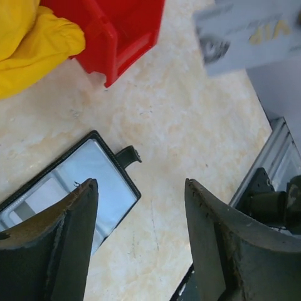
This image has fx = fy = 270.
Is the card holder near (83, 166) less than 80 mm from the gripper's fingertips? no
